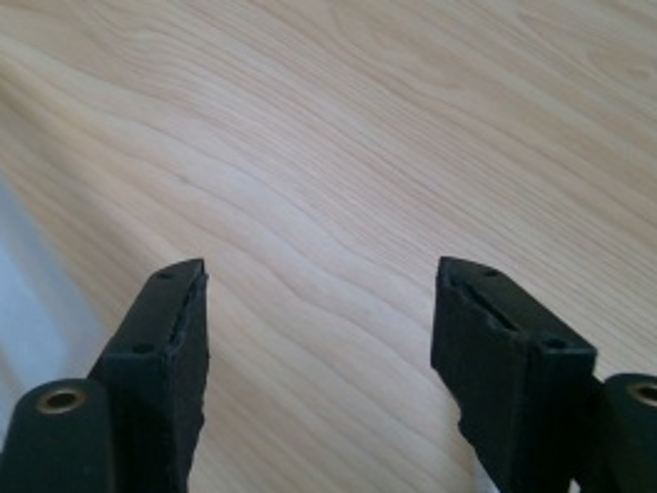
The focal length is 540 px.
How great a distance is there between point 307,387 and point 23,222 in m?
0.129

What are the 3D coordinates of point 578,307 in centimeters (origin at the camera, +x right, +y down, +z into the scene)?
(9.1, 2.2, 20.6)

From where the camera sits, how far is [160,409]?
6.9cm

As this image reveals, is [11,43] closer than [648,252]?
No

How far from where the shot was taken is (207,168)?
0.732ft

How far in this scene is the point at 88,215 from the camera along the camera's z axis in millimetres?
208

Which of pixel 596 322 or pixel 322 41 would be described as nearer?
pixel 596 322

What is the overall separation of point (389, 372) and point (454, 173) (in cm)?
9.1

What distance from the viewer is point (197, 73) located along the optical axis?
9.78 inches

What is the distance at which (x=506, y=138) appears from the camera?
0.796 ft

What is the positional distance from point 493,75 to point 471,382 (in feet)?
0.672

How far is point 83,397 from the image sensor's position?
64 mm

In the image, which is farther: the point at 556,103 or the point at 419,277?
the point at 556,103

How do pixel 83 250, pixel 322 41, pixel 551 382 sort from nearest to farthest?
pixel 551 382 → pixel 83 250 → pixel 322 41

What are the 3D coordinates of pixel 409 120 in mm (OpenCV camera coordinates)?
(35, -55, 243)

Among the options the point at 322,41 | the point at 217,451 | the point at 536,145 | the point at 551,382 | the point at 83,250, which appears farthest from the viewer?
the point at 322,41

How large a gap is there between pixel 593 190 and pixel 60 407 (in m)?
0.224

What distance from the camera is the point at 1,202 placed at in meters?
0.208

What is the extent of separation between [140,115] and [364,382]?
5.88 inches

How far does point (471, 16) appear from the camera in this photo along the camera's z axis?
27.8cm

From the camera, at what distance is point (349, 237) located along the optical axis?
213 millimetres

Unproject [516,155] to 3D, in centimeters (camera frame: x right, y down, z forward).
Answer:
(7.9, -3.8, 23.8)

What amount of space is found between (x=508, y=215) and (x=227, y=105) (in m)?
0.128
